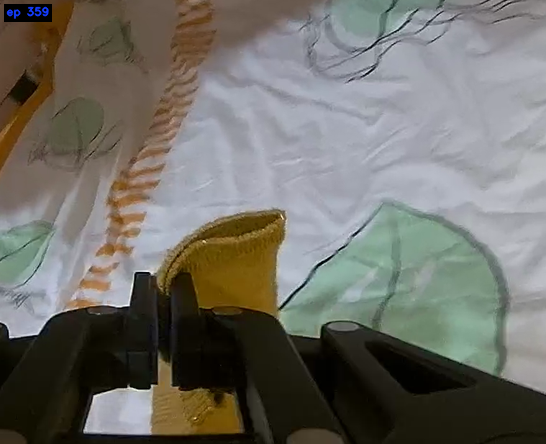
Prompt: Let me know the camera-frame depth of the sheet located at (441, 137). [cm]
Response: Approx. 50.4 centimetres

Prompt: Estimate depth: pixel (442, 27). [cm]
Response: Approx. 58.0 centimetres

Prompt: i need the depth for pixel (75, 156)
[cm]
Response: Approx. 89.3 centimetres

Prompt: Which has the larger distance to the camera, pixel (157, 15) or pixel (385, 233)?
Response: Pixel (157, 15)

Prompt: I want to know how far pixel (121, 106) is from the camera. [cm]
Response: Approx. 94.4 centimetres

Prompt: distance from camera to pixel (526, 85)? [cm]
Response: Approx. 45.7 centimetres

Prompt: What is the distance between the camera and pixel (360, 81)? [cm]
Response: Approx. 64.5 centimetres

